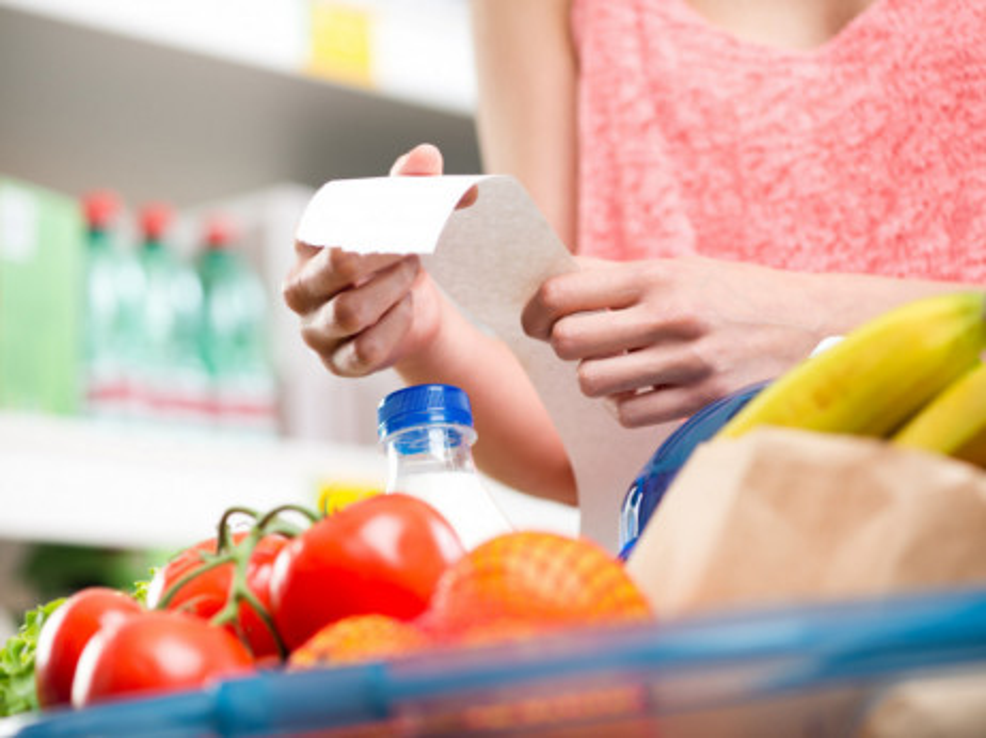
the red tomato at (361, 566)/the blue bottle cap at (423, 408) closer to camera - the red tomato
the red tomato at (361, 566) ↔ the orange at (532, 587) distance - 0.10 m
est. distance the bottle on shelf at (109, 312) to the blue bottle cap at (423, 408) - 1.54 m
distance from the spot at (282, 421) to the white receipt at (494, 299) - 1.53 m
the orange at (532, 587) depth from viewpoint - 0.71 m
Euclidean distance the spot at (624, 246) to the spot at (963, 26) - 0.35 m
